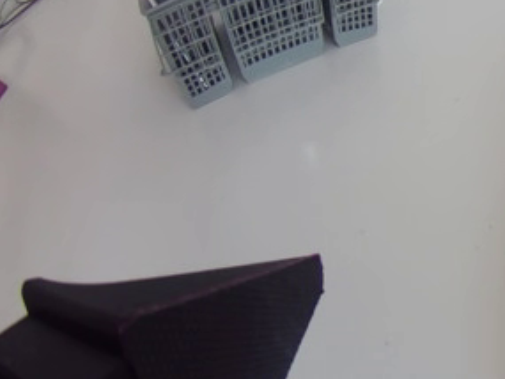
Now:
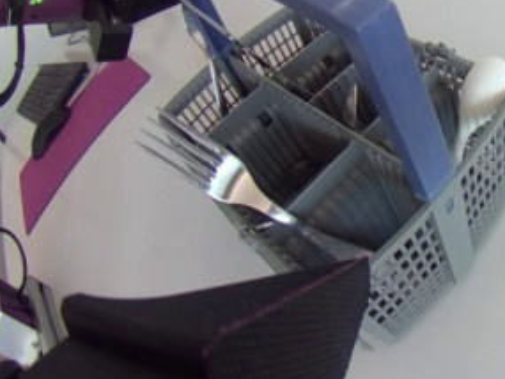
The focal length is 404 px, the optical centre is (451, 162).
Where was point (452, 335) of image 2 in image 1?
[221, 244]
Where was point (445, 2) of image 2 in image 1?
out of view
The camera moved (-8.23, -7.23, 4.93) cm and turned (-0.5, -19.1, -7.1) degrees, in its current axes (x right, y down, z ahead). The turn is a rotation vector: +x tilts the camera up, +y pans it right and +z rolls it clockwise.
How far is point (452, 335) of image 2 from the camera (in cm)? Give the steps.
Match in image 1: (221, 244)
Lens distortion: too large to triangulate
Estimated depth ~ 24.9 cm
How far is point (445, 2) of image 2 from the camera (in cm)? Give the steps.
Match in image 1: out of view, so can't triangulate
Estimated depth ~ 47.7 cm
